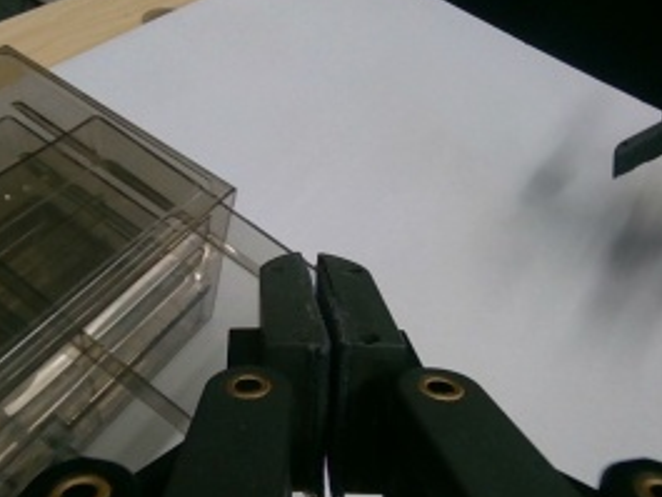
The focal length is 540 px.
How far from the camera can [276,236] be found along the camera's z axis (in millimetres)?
346

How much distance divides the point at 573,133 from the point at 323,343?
487 mm

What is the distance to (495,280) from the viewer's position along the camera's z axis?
0.374 meters

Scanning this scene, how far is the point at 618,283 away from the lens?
0.404 m

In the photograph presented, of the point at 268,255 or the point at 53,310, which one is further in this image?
the point at 268,255

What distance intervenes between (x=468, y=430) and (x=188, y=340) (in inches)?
9.43

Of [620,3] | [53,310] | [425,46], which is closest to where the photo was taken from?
[53,310]

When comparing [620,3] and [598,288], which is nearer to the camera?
[598,288]

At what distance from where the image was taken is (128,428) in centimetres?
24.9

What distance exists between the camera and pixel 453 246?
0.384m

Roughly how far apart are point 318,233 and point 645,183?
0.301 meters

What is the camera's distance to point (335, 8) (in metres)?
0.536

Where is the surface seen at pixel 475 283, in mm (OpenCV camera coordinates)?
(93, 23, 368)

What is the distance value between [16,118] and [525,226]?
340 mm

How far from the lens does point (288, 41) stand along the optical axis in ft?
1.583

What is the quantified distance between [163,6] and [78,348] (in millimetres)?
417

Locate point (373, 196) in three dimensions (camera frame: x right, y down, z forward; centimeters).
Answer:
(2.9, -3.7, 39.2)

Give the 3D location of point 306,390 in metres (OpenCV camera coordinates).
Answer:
(-0.004, 0.021, 0.081)

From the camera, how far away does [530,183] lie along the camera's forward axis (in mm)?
447

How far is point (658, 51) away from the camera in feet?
2.245

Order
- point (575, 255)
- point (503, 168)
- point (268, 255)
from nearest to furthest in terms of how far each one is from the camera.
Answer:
point (268, 255) → point (575, 255) → point (503, 168)

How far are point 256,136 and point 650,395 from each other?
1.001 ft

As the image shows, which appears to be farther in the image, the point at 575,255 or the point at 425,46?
the point at 425,46
